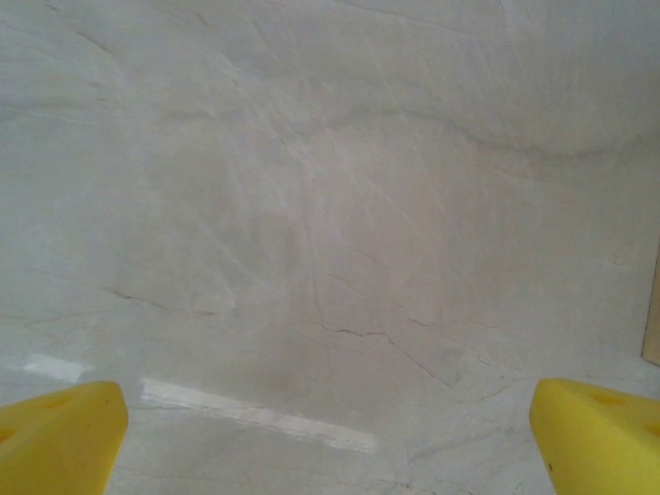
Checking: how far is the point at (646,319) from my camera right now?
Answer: 286 mm
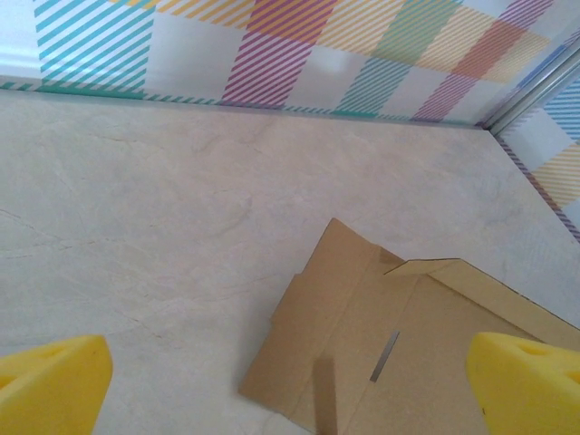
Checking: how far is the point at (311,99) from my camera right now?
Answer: 470 mm
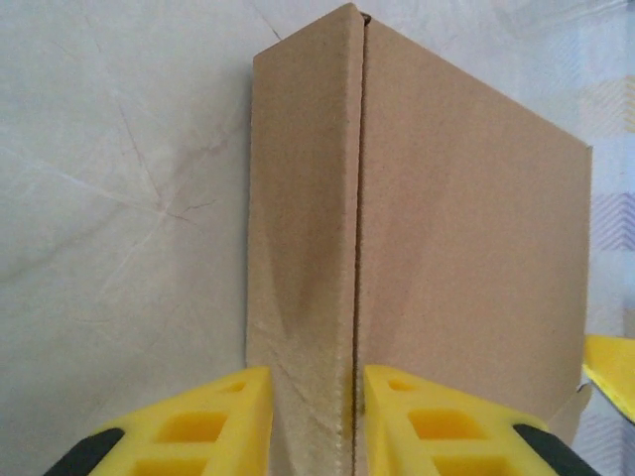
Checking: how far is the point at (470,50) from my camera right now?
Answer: 216 mm
